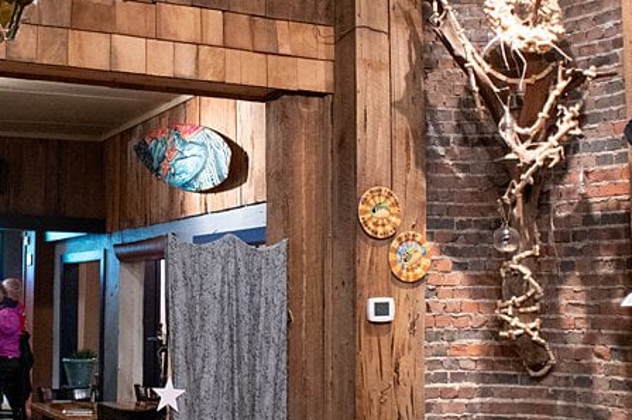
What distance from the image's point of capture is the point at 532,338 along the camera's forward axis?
521 centimetres

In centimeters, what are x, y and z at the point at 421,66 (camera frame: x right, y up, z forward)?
(57, 80, 544)

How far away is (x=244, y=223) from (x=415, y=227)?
2.29m

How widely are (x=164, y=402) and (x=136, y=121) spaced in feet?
17.7

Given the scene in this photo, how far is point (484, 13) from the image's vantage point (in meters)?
5.55

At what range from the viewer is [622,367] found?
198 inches

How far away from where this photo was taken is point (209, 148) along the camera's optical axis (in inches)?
288

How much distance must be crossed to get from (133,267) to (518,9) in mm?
5865

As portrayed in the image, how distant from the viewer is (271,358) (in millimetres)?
5081

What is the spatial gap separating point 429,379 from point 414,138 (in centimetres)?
132

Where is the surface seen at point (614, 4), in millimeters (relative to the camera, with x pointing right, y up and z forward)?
(1514, 1065, 5237)

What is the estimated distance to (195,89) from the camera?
513 cm

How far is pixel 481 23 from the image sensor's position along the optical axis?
5.65 metres

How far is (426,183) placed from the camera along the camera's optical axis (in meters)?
5.40

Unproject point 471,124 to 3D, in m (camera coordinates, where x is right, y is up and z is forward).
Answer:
(0.85, 0.48, 5.53)

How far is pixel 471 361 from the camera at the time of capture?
537 centimetres

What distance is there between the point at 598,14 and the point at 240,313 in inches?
97.2

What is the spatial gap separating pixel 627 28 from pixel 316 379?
241 centimetres
